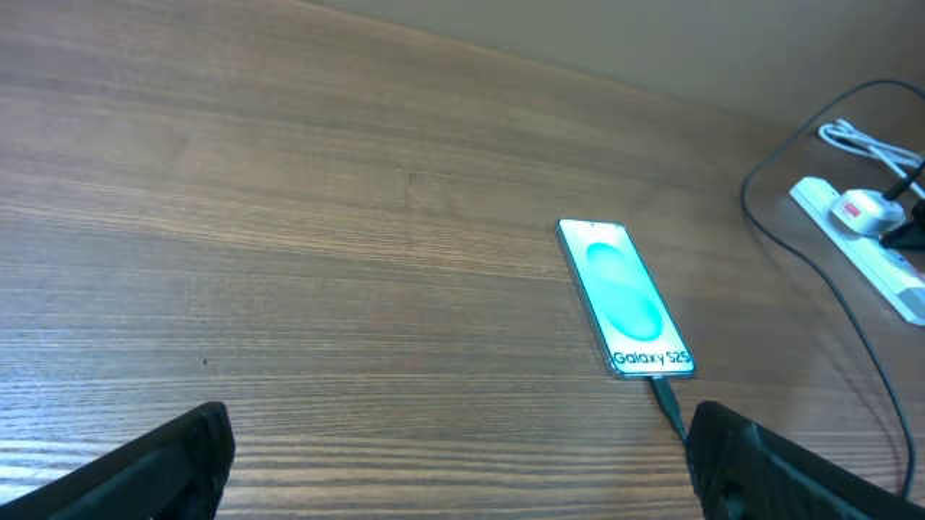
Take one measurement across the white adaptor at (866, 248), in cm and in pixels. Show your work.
True span: about 3.7 cm
Endpoints: (852, 262), (878, 238)
Apparent span = sqrt((878 - 852)^2 + (262 - 238)^2) = 35 px
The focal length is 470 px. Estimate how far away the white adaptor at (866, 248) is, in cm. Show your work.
Depth = focal length * true span / apparent span = 470 * 3.7 / 35 = 49.7 cm
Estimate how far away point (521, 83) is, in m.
0.561
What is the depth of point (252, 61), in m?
0.423
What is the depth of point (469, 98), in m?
0.499
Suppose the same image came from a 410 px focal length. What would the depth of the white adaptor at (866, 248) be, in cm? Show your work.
Depth = focal length * true span / apparent span = 410 * 3.7 / 35 = 43.3 cm
